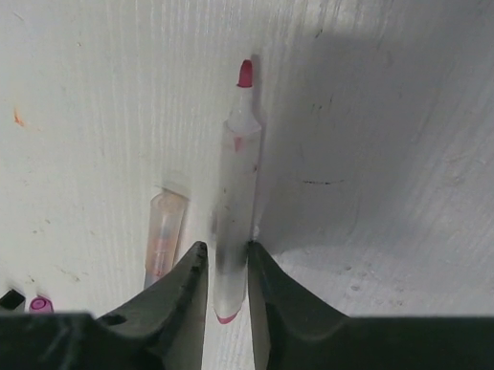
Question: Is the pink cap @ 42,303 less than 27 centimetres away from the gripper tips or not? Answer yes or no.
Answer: yes

